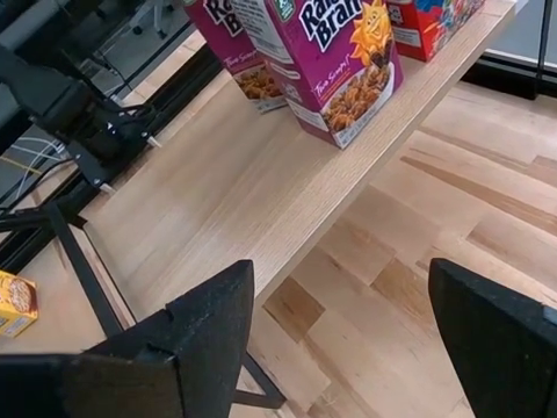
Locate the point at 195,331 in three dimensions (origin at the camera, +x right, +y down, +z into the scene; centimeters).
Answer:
(-1.4, 2.1, 6.6)

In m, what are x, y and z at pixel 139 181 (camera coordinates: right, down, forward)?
(-0.126, -0.025, 0.356)

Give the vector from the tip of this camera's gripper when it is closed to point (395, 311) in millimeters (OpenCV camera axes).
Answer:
(88, 76, 231)

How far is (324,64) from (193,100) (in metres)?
0.499

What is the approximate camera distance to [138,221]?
0.328m

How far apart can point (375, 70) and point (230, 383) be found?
22.0 cm

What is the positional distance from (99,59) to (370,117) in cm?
342.1

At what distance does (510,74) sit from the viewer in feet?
1.280

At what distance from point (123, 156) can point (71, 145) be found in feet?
0.315

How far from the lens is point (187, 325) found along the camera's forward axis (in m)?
0.067

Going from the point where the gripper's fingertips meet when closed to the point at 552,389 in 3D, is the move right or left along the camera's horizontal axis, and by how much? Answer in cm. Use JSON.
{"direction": "right", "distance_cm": 2.4}

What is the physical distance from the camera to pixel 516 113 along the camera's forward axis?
0.382 meters

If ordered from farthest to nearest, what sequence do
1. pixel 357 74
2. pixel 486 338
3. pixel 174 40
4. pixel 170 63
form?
pixel 174 40 > pixel 170 63 > pixel 357 74 > pixel 486 338

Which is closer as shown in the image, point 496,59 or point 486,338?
point 486,338

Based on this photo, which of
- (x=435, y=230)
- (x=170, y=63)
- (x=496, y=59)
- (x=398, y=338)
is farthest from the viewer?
(x=170, y=63)

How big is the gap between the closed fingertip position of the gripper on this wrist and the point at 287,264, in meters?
0.136

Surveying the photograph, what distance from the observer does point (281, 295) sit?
40.1cm

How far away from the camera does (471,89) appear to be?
16.65 inches

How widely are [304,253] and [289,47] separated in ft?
0.410

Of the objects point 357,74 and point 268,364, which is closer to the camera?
point 357,74

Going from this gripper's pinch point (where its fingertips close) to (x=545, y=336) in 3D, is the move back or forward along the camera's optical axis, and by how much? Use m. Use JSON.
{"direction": "back", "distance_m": 0.049}

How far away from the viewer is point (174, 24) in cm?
289.4

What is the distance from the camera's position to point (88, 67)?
3135 mm

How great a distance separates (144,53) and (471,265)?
3.035 meters

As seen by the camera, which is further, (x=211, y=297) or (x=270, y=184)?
(x=270, y=184)

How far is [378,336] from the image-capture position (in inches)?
13.18

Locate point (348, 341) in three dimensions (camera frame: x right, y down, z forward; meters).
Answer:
(0.066, 0.124, 0.345)
